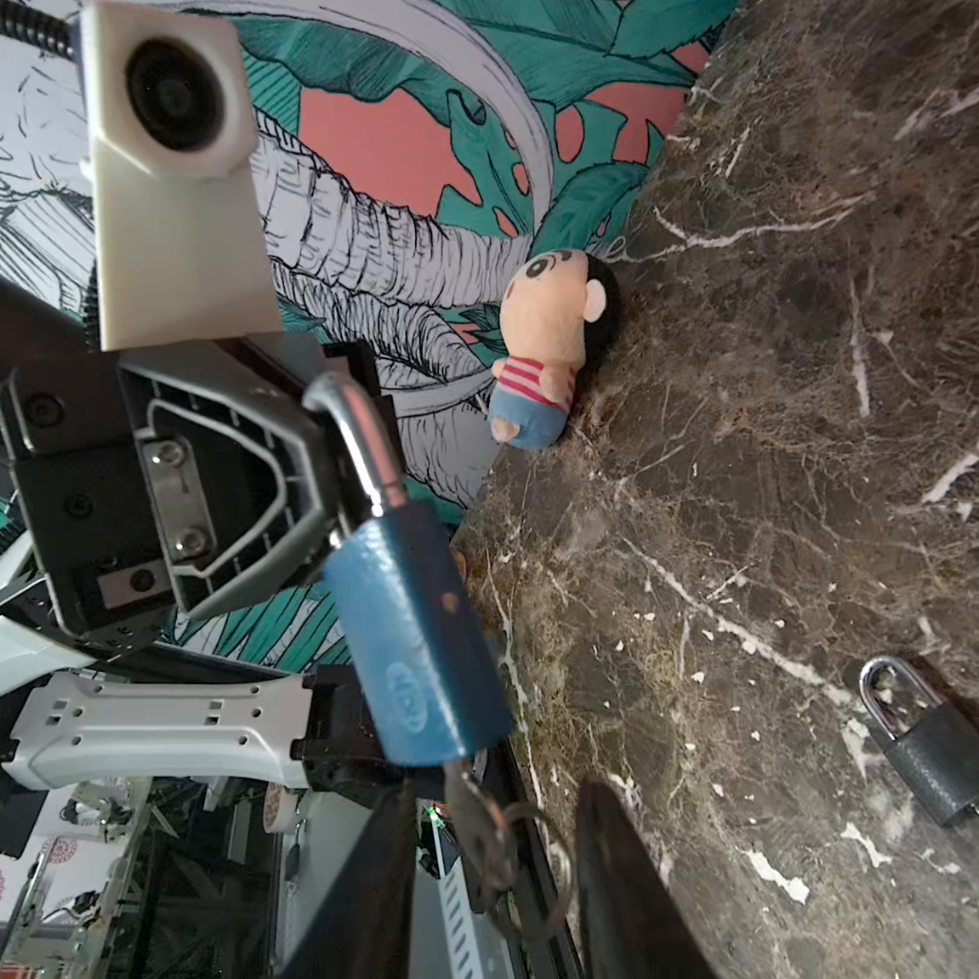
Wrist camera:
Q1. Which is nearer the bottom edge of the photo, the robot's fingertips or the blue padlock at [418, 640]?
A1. the robot's fingertips

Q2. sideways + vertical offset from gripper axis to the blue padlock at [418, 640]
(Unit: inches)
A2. left 0.4 in / up 1.1 in

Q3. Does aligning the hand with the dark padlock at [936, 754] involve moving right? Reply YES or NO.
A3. YES

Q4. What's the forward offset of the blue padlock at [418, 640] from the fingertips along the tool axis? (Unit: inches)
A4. 0.3 in

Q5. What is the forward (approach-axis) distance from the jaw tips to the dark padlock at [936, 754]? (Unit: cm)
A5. 8.4 cm

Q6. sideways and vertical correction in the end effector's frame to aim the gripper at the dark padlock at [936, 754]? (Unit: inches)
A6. right 6.6 in / down 3.5 in

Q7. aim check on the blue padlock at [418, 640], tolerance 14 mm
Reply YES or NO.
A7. NO

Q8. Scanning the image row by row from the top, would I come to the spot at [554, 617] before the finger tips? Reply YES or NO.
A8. YES

